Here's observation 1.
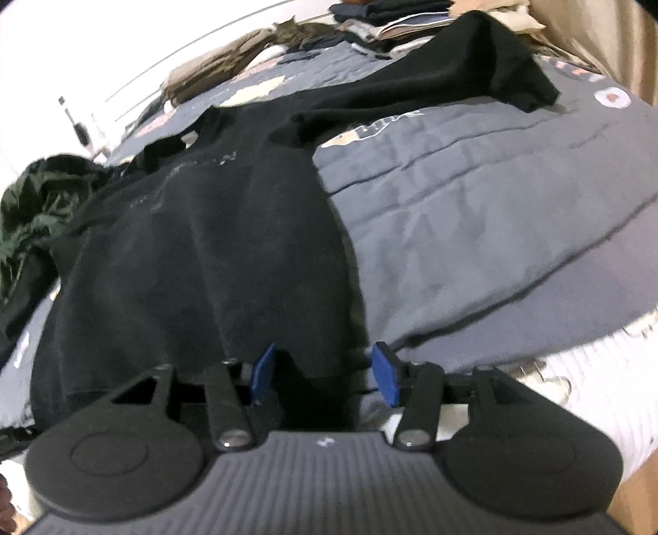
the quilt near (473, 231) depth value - 20.0 centimeters
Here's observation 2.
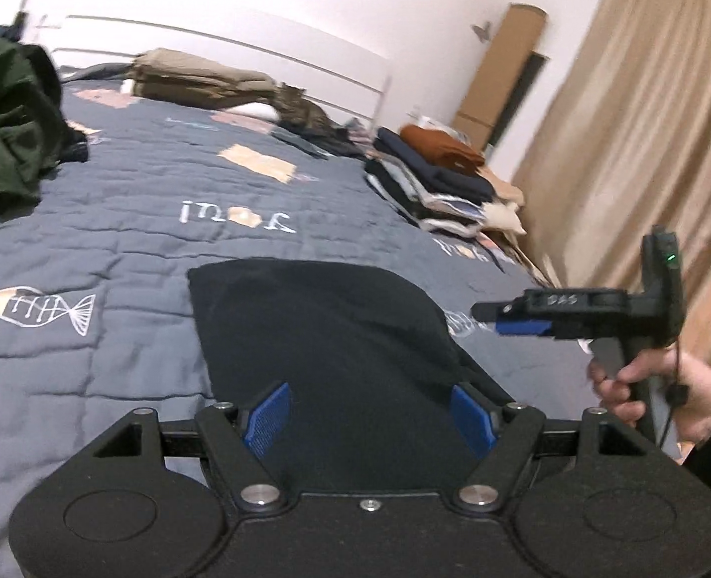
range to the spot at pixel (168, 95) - 115.7 centimeters
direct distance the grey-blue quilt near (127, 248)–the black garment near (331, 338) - 28.1 centimeters
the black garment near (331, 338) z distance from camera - 32.3 centimeters
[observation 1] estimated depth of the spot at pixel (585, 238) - 16.3 centimeters
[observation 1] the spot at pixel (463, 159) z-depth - 24.9 centimeters
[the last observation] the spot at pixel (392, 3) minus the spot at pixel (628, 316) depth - 137.5 centimeters
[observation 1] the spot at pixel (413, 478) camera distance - 4.5 centimeters
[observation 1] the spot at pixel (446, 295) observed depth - 18.3 centimeters
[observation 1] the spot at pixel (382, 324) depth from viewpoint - 18.9 centimeters
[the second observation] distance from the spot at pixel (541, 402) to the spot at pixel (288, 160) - 91.9 centimeters
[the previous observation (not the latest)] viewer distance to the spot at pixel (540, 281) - 16.8 centimeters
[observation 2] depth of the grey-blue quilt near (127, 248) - 39.0 centimeters
